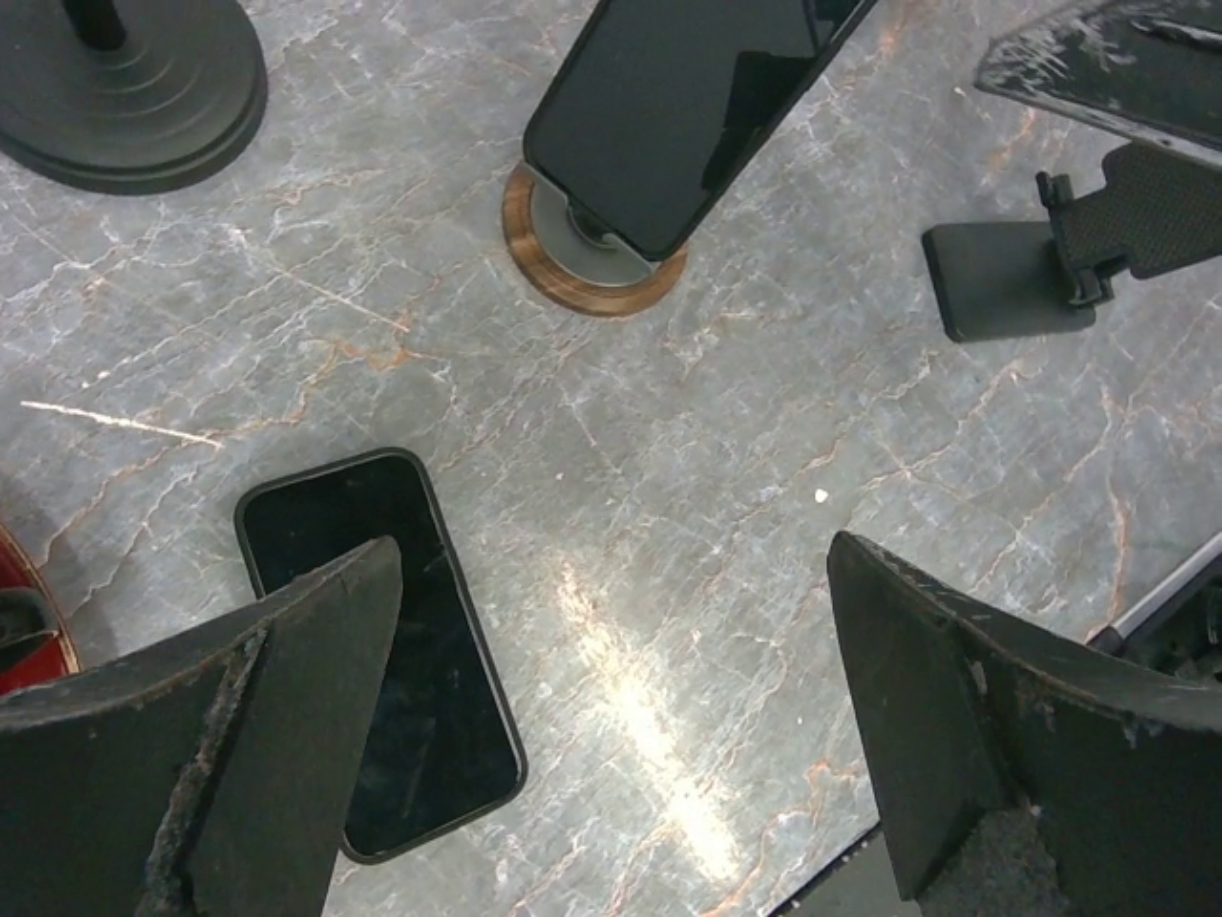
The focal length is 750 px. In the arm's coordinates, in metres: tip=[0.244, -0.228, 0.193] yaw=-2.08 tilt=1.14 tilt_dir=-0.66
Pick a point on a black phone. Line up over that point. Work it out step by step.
Black phone: pixel (443, 763)
Where the gripper would land: (483, 601)
Gap right in the image ≈ -0.015 m
Gap up in the image ≈ -0.062 m
Image right, in the arm's axes = (cos(yaw), sin(yaw)) = (cos(-2.08), sin(-2.08)) = (-0.487, -0.873)
Image up, in the arm's axes = (-sin(yaw), cos(yaw)) = (0.873, -0.487)
Move = gap right × image right + gap up × image up = -0.015 × (-0.487, -0.873) + (-0.062) × (0.873, -0.487) = (-0.047, 0.043) m
New position = tip + move = (0.244, -0.228) + (-0.047, 0.043) = (0.197, -0.185) m
Length of the move = √((-0.047)² + 0.043²) = 0.064 m
Lined up already (within 0.02 m)? 0.064 ≥ 0.02, so no
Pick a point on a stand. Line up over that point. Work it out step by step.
Stand: pixel (1007, 277)
Where the gripper would land: (483, 601)
Gap right in the image ≈ 0.297 m
Gap up in the image ≈ 0.190 m
Image right, in the arm's axes = (cos(yaw), sin(yaw)) = (cos(-2.08), sin(-2.08)) = (-0.487, -0.873)
Image up, in the arm's axes = (-sin(yaw), cos(yaw)) = (0.873, -0.487)
Move = gap right × image right + gap up × image up = 0.297 × (-0.487, -0.873) + 0.190 × (0.873, -0.487) = (0.021, -0.352) m
New position = tip + move = (0.244, -0.228) + (0.021, -0.352) = (0.265, -0.580) m
Length of the move = √(0.021² + (-0.352)²) = 0.353 m
Lined up already (within 0.02 m)? 0.353 ≥ 0.02, so no
